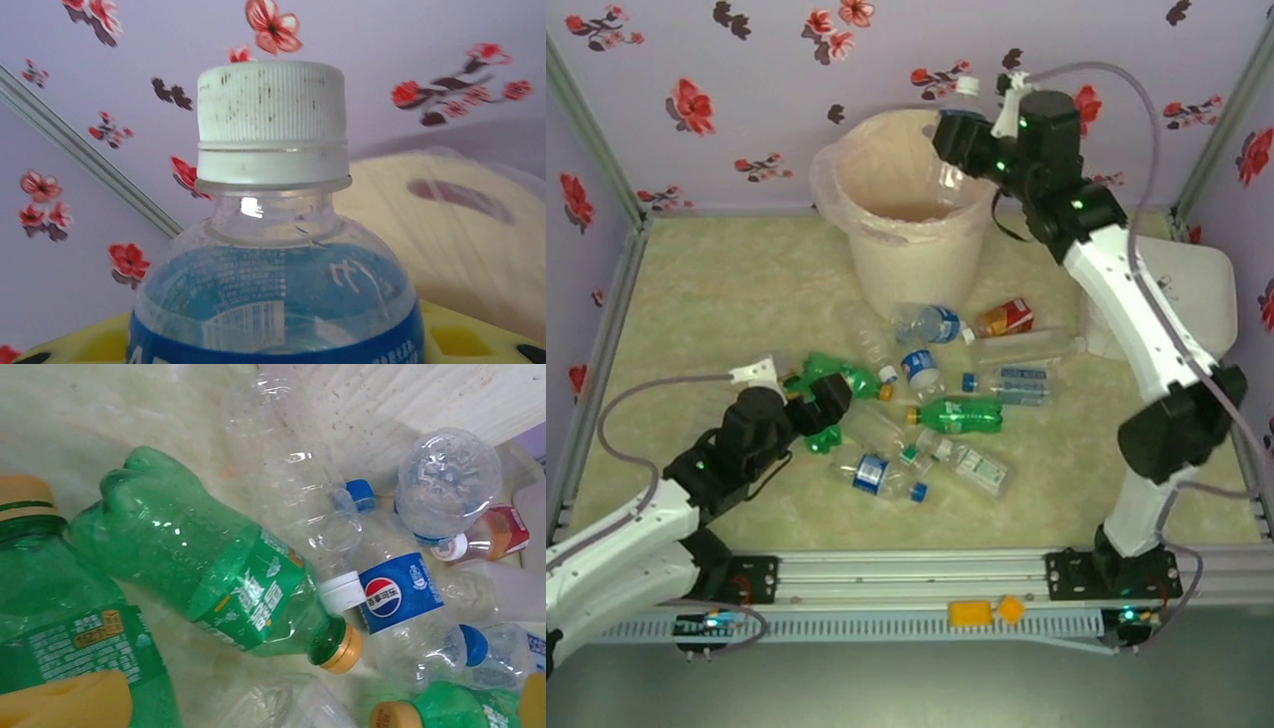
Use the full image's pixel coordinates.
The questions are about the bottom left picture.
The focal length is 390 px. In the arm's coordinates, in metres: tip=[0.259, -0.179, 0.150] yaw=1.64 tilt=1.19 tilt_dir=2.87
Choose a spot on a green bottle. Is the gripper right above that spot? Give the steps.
Green bottle: at (220, 577)
Spot straight below the gripper: (184, 710)
Offset right in the image ≈ 0.003 m
Offset up in the image ≈ 0.055 m
Image right, in the arm's axes = (cos(yaw), sin(yaw)) = (cos(1.64), sin(1.64)) = (-0.069, 0.998)
Image up, in the arm's axes = (-sin(yaw), cos(yaw)) = (-0.998, -0.069)
Move = offset right × image right + offset up × image up = 0.003 × (-0.069, 0.998) + 0.055 × (-0.998, -0.069) = (-0.055, -0.001) m
Target = tip + move = (0.259, -0.179) + (-0.055, -0.001) = (0.204, -0.180) m
Distance to move = √((-0.055)² + (-0.001)²) = 0.055 m
Lined up (within 0.02 m)? 0.055 ≥ 0.02, so no
